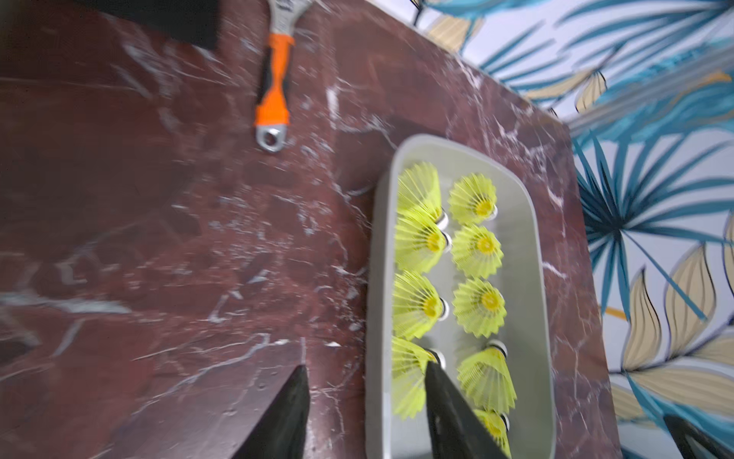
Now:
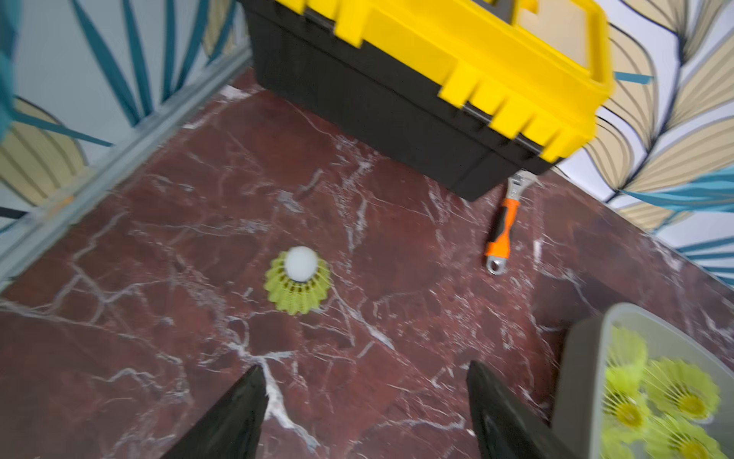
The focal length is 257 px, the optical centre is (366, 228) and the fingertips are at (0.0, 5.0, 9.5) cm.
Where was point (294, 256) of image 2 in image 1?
out of view
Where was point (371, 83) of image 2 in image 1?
out of view
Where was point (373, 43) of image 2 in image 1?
out of view
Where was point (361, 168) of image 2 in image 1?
out of view
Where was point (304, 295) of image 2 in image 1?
out of view
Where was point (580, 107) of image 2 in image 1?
out of view
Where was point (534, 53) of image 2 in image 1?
out of view
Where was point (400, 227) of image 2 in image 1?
[75, 121]
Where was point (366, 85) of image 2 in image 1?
out of view
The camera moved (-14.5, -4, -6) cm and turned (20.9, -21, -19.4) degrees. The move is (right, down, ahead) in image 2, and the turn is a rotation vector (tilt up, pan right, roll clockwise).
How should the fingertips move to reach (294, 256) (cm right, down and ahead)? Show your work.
Match in image 1: out of view, so can't triangulate
Depth ≈ 20.0 cm
Right of the camera ≈ -5.6 cm
Down from the camera ≈ 2.0 cm
Offset = (right, down, depth) - fingertips = (-5.6, 2.0, 20.0) - (0.0, 5.0, 9.5) = (-5.6, -3.0, 10.5) cm
Between the fingers? no
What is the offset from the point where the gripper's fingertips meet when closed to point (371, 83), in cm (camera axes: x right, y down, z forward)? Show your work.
Match in image 1: out of view, so can't triangulate
Depth ≈ 26.1 cm
Right of the camera ≈ 0.5 cm
Down from the camera ≈ -13.8 cm
Offset = (right, down, depth) - fingertips = (0.5, -13.8, 26.1) - (0.0, 5.0, 9.5) = (0.5, -18.8, 16.6) cm
Between the fingers? no
